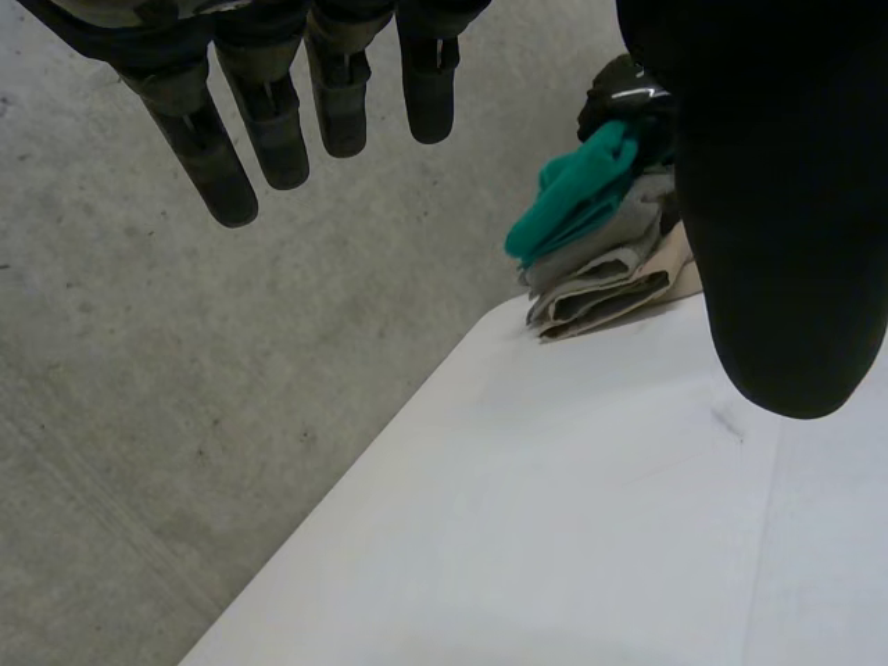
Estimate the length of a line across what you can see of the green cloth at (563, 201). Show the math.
Actual size ≈ 19.3 cm
Edge pixels: (505, 242), (637, 150)
Size in pixels = √((637 − 505)² + (242 − 150)²) = 161 px
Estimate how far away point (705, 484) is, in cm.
35.3
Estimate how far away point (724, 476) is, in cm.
34.9
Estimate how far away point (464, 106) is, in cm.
110.5
